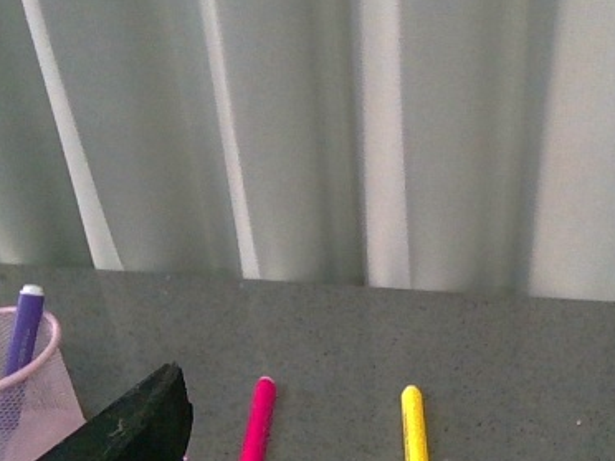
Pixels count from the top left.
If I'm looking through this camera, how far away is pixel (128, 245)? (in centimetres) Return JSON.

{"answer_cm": 71.7}

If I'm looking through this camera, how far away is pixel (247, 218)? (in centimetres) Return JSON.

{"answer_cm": 66.3}

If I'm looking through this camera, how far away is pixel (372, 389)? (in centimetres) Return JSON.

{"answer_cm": 52.9}

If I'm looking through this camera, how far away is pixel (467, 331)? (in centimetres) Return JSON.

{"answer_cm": 58.6}

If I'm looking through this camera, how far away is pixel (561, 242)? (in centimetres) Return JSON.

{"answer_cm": 60.3}

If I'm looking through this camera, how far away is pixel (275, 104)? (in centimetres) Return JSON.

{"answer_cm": 60.7}

